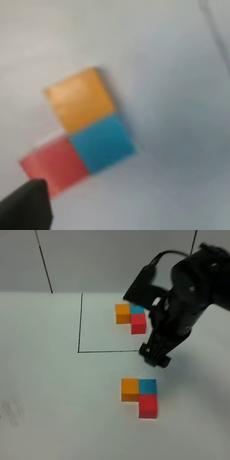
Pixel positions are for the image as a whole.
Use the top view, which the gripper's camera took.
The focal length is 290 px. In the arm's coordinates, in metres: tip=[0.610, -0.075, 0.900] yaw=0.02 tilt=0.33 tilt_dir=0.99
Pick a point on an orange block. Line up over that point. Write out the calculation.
Orange block: at (79, 99)
Spot straight below the gripper: (125, 139)
Gap right in the picture ≈ -0.034 m
Gap up in the picture ≈ 0.032 m
Picture right, in the arm's axes = (cos(yaw), sin(yaw)) = (cos(0.02), sin(0.02)) = (1.000, 0.020)
Picture up, in the arm's axes = (-sin(yaw), cos(yaw)) = (-0.020, 1.000)
Move = gap right × picture right + gap up × picture up = -0.034 × (1.000, 0.020) + 0.032 × (-0.020, 1.000) = (-0.035, 0.031) m
Goal = tip + move = (0.610, -0.075) + (-0.035, 0.031) = (0.575, -0.044) m
Length of the move = √((-0.035)² + 0.031²) = 0.047 m
Already lined up (within 0.02 m)? 0.047 ≥ 0.02, so no
